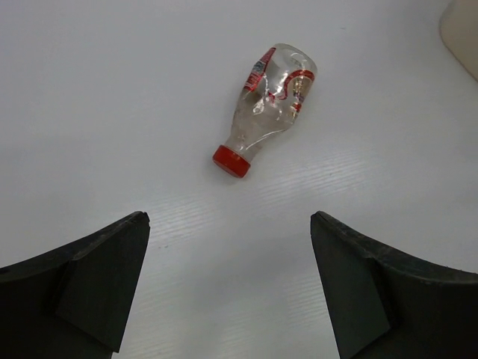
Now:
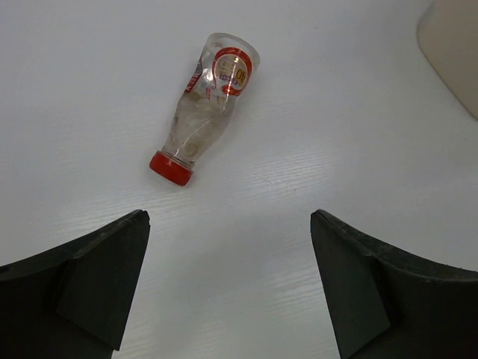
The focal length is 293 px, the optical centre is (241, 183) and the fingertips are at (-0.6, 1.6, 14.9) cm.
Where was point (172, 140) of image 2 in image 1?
[236, 135]
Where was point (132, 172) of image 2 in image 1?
[193, 165]
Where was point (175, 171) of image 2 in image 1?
[237, 163]
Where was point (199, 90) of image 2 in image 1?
[261, 93]
